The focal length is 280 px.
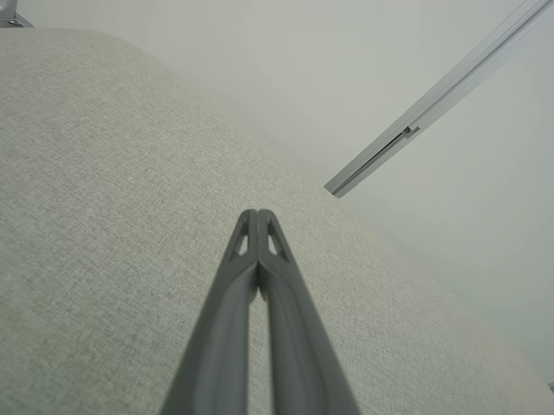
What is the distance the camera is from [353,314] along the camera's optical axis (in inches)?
10.48

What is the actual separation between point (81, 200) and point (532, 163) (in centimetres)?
86.5

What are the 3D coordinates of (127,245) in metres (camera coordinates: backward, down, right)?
(-0.174, 0.024, -0.093)

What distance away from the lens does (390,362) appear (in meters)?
0.257

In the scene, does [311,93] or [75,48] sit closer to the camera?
[75,48]

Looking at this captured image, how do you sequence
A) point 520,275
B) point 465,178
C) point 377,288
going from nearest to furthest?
point 377,288
point 465,178
point 520,275

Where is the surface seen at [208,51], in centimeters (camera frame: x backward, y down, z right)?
(-64.4, -36.5, -16.1)

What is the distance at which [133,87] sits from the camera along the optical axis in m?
0.292

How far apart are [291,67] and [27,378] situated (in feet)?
2.170

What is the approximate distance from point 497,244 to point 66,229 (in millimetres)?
940

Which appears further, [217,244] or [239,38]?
[239,38]

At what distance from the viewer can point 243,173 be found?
0.307m

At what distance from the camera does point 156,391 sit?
139mm

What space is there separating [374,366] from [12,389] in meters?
0.238

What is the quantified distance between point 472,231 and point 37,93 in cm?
91.2

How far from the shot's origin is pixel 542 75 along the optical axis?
56.6 centimetres

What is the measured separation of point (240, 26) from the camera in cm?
60.5

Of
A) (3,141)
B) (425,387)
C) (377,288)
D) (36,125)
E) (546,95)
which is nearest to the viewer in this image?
(3,141)

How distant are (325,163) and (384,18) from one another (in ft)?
1.081

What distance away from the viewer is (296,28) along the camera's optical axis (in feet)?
1.935

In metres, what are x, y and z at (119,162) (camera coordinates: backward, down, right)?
(-0.211, -0.034, -0.120)

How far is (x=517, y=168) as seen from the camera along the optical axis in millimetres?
667

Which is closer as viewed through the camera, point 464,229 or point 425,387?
point 425,387
